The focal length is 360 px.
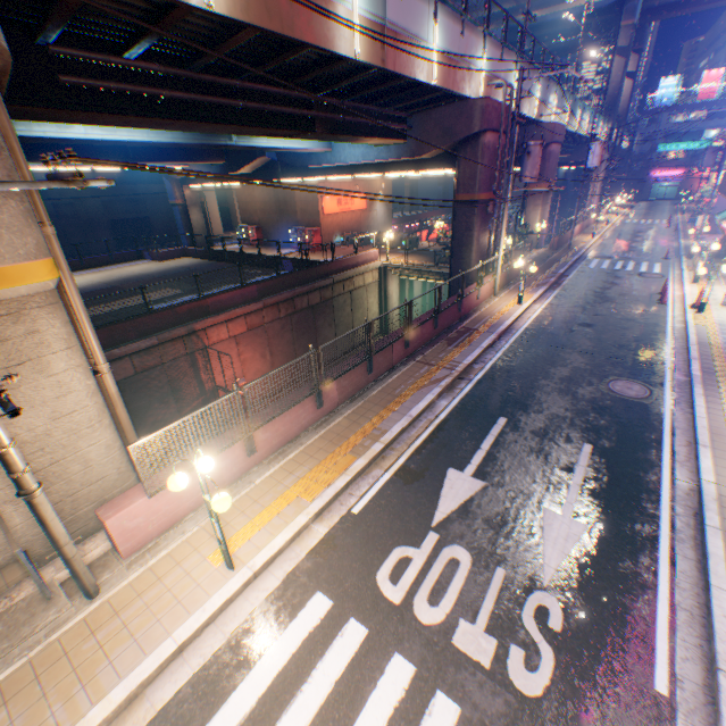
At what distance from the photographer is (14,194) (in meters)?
5.46

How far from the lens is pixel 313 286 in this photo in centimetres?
2341

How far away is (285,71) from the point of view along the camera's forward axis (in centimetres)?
1228

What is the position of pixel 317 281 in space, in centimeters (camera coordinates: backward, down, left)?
(-2402, -539, 299)

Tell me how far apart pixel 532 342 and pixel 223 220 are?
190 feet

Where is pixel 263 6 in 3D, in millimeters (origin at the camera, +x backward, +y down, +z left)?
(-8465, -8306, 2326)

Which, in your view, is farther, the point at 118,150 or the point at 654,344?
the point at 118,150

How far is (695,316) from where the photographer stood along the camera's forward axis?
52.4 feet

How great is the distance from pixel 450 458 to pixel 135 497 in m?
6.73

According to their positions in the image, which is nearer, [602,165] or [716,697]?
[716,697]

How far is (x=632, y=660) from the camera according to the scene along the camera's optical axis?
512 centimetres

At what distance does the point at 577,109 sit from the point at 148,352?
1674 inches

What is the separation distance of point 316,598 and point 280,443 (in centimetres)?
387

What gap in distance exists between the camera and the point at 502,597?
5.97 metres

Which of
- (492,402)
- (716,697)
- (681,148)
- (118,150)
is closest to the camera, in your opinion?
(716,697)

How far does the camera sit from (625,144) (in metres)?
73.1

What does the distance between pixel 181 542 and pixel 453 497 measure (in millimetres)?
5542

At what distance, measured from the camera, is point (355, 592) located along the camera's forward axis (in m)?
6.15

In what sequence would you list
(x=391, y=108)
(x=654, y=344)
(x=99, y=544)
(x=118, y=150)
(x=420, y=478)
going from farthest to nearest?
(x=118, y=150) → (x=391, y=108) → (x=654, y=344) → (x=420, y=478) → (x=99, y=544)

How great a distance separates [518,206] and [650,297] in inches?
2165

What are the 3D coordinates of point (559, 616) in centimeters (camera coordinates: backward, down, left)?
(-567, 396, -307)

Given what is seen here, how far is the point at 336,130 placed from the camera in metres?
15.7
